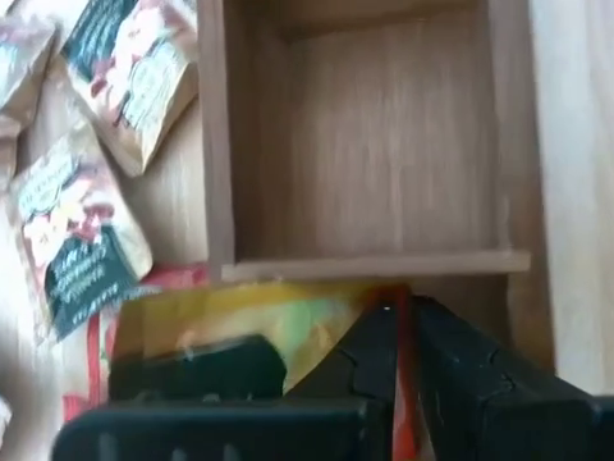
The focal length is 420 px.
Question: If we only count the gripper's forward direction, how far is the wooden tray at [361, 170] from the fingertips? Measure in centimetres. Answer in JSON.
Answer: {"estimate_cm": 3.8}

Question: How far across, left or right, is the wooden tray at [361, 170] from the jaws? Measure in centimetres. Answer in JSON. Positive means left.
Answer: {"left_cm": 1.0}

Question: Find how much the wooden tray at [361, 170] is above or below the end effector axis, per the wrist camera. Measure in centimetres. Answer in JSON. Count down as positive.
Answer: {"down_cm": -2.9}

